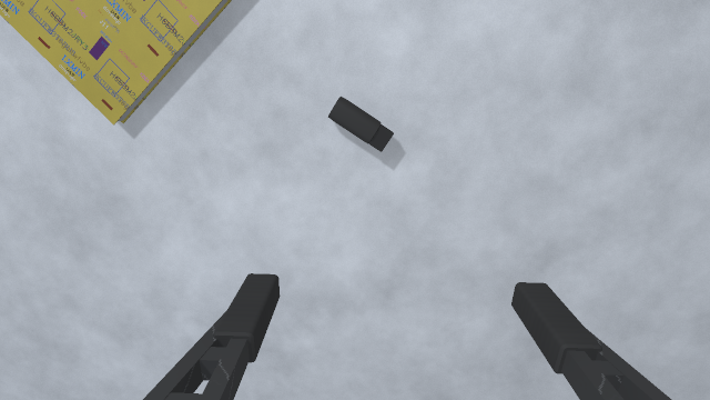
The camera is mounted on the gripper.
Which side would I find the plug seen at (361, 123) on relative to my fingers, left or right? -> Left!
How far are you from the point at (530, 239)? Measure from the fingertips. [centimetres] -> About 25.0 cm from the point at (530, 239).
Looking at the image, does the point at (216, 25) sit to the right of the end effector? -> nope
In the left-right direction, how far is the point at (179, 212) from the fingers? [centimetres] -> Best guess: 17.4 cm to the left.
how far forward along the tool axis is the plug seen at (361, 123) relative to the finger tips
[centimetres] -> Something like 18.3 cm.
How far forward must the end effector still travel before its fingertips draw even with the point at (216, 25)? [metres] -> 0.207 m from the fingertips.
